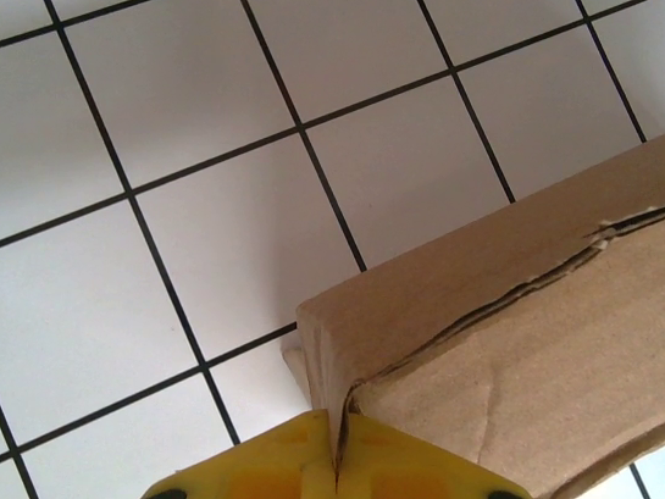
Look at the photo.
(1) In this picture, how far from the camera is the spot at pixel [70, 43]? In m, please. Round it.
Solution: about 0.26 meters
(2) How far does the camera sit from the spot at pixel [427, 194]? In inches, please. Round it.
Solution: about 11 inches
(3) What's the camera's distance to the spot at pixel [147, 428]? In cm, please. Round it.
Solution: about 24 centimeters
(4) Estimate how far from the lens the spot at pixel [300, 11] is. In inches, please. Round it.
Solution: about 11 inches
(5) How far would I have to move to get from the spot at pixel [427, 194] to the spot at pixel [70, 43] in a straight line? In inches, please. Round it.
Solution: about 8 inches
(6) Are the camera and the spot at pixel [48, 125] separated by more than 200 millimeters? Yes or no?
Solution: yes
